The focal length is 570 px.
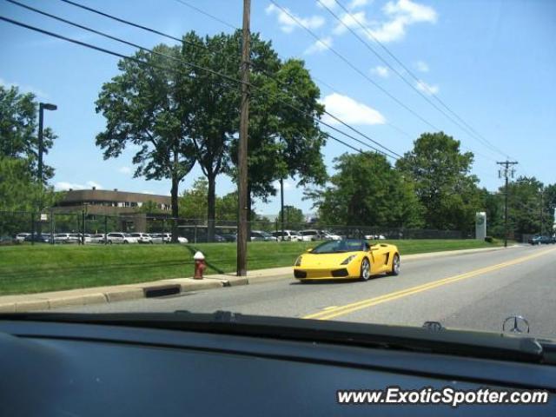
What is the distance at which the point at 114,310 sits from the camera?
11.6 metres

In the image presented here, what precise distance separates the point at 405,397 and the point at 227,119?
163 feet

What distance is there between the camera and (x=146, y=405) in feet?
6.25

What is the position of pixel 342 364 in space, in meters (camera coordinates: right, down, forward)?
(0.23, 0.55, 2.00)

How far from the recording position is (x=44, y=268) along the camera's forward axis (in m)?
18.3

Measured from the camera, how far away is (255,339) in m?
2.38

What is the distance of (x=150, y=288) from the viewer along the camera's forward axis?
48.6 ft

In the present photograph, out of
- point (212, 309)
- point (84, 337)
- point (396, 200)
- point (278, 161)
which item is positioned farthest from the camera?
point (396, 200)

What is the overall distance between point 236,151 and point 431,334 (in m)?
49.6

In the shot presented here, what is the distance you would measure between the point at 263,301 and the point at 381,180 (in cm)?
5894

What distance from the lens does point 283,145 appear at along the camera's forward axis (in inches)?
1993

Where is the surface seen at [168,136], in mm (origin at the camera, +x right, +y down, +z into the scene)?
(-9839, -6417, 50750)

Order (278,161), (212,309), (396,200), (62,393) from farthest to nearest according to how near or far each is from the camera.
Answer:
(396,200) > (278,161) > (212,309) > (62,393)

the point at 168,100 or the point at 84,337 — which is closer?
the point at 84,337

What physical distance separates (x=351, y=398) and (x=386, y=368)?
176 millimetres

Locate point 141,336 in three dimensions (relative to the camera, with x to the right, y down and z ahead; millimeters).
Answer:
(-610, 571, 2525)

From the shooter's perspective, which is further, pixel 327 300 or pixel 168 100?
pixel 168 100

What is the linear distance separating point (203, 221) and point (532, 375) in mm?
33383

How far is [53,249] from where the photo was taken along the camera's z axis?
21.0 meters

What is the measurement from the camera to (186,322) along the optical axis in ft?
9.00

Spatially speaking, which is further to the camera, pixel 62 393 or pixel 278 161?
pixel 278 161

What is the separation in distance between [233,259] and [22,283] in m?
11.6

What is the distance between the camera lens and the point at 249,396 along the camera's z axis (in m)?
1.88
